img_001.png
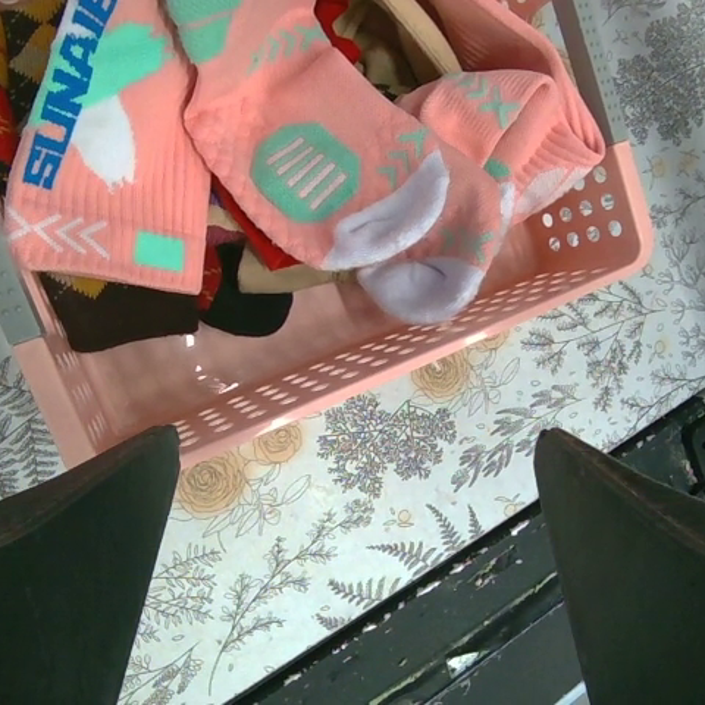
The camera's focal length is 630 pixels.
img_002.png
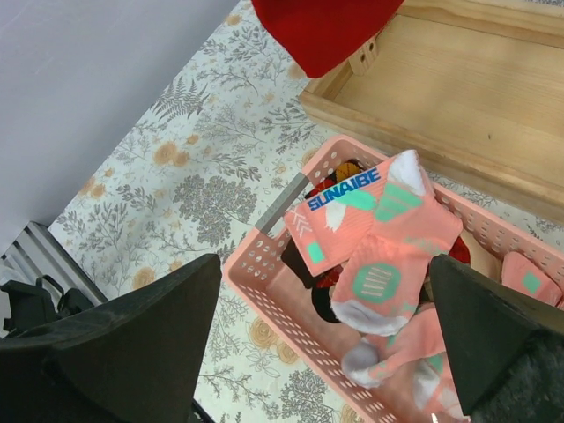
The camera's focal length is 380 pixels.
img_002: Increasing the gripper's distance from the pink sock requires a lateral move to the left.
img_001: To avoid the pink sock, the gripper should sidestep right.
